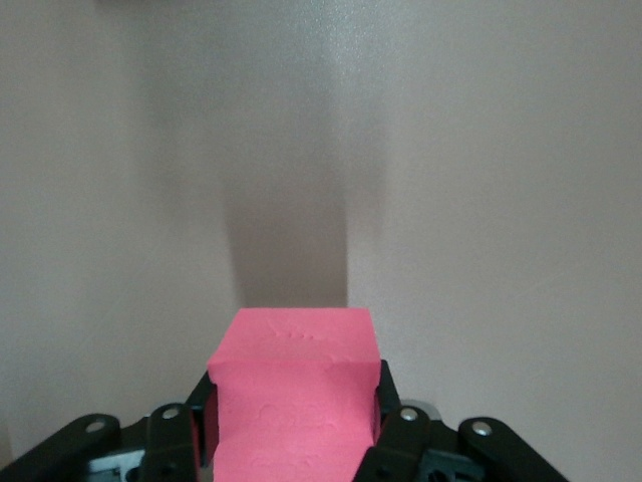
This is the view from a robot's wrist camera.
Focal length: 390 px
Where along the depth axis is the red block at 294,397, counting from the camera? 13.4 centimetres.
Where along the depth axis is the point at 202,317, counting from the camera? 24.3 centimetres.
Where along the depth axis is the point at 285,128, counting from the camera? 22.6 centimetres.
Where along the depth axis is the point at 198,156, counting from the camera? 22.8 centimetres.
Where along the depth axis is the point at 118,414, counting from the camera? 25.3 centimetres.
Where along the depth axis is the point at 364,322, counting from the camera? 16.2 centimetres.
